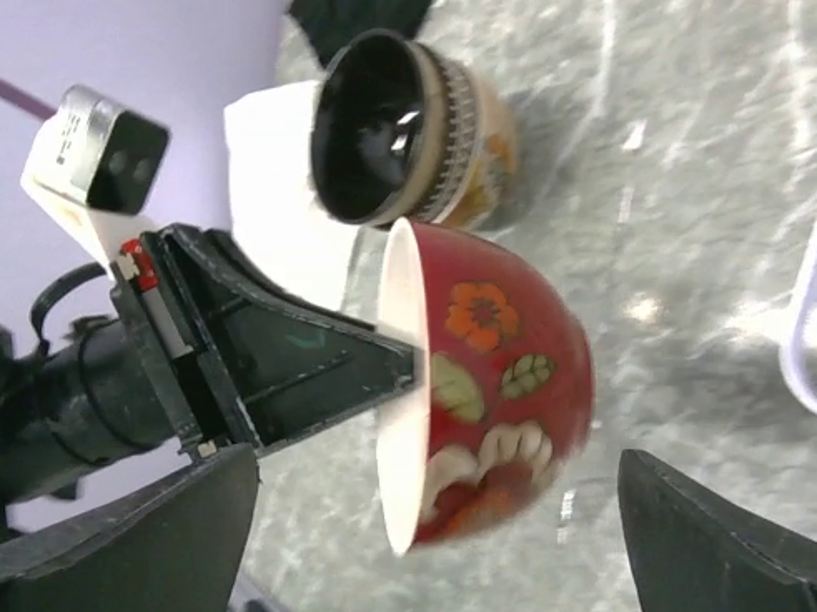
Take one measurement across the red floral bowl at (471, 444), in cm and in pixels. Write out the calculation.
Real size: about 9.3 cm
Opposite edges: (483, 528), (487, 241)
Size in pixels = sqrt((487 - 483)^2 + (528 - 241)^2) = 287 px
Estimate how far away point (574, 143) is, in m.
0.402
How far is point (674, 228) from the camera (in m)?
0.347
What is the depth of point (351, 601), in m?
0.543
